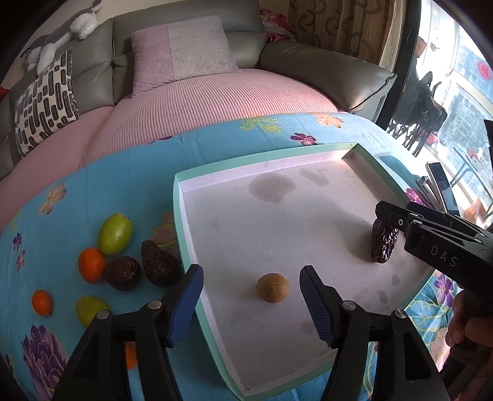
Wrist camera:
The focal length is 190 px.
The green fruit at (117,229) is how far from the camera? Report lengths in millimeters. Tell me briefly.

I'd estimate 164 millimeters.

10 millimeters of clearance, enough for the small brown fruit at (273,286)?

No

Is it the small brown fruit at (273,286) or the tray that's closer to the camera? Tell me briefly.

Going with the small brown fruit.

